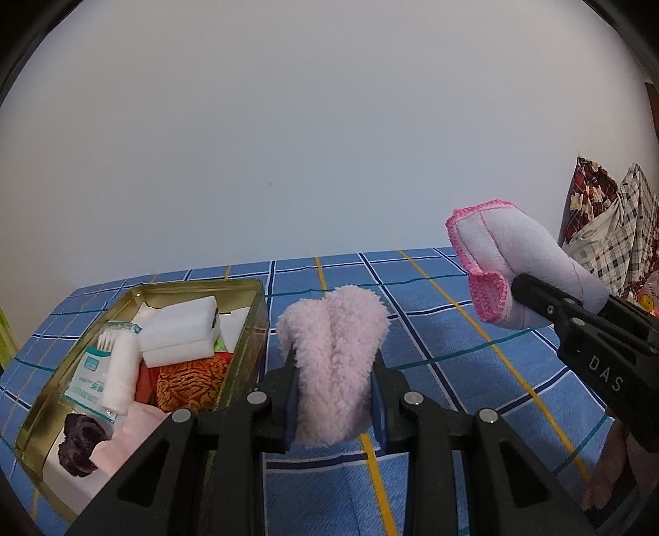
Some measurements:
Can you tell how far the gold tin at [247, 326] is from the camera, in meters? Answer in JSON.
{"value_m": 0.199}
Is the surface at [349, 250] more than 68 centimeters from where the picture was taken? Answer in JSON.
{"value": false}
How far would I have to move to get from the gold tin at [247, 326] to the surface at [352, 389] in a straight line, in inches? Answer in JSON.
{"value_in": 5.3}
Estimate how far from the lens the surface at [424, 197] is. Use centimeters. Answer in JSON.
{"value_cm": 44.0}
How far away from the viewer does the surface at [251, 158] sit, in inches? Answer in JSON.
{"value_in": 14.4}
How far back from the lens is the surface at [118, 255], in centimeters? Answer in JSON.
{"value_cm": 38.9}
